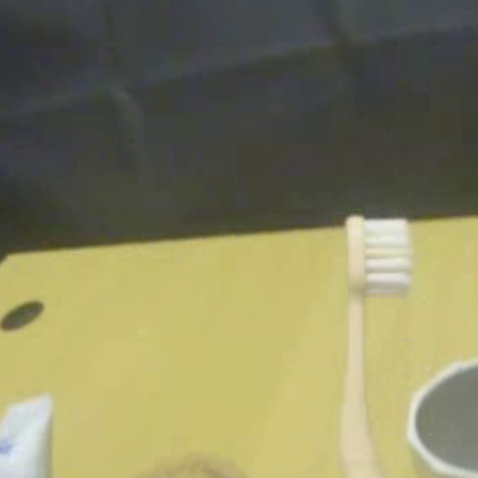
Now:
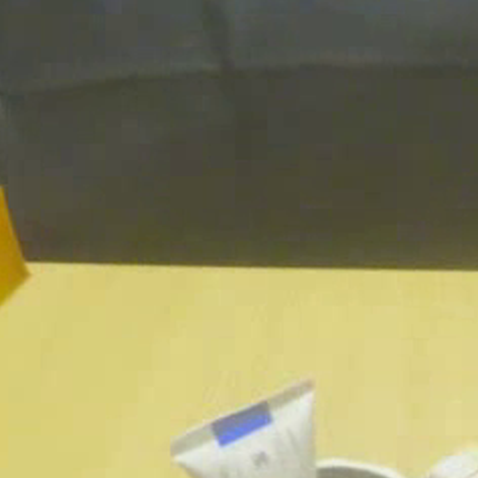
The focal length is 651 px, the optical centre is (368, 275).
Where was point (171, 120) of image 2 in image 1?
[296, 99]
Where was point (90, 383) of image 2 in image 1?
[252, 337]
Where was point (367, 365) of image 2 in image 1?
out of view
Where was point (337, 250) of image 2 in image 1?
[468, 207]
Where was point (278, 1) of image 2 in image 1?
out of view
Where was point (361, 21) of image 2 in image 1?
out of view
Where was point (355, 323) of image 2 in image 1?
out of view
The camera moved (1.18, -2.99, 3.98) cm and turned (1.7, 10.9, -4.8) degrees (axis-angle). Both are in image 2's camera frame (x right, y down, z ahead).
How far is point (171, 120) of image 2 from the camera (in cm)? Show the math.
In image 1: (296, 99)
Lens distortion: too large to triangulate
Depth ~ 63.4 cm
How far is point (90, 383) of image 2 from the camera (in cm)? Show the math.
In image 1: (252, 337)
Lens distortion: too large to triangulate
Depth ~ 43.1 cm
